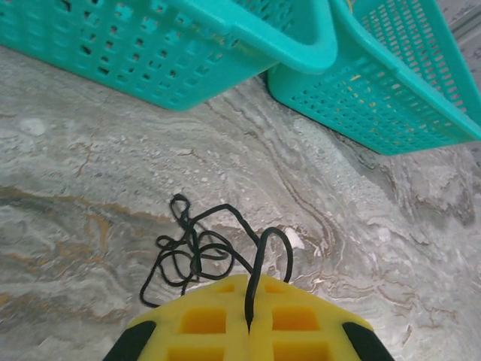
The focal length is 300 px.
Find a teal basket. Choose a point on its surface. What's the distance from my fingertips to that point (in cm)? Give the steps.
Where the fingertips would meet: at (248, 292), depth ~ 9.3 cm
Teal basket: at (173, 54), depth ~ 14.1 cm
Ahead = object depth - fingertip depth = 14.1 - 9.3 = 4.8 cm
Right of the fingertips ~ -3.5 cm
Down from the fingertips ~ -9.6 cm
Total distance = sqrt(ahead**2 + right**2 + down**2) = sqrt(4.8**2 + (-3.5)**2 + (-9.6)**2) = 11.3 cm
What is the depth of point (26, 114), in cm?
15.1
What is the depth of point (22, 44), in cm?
15.1
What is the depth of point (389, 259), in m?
0.291
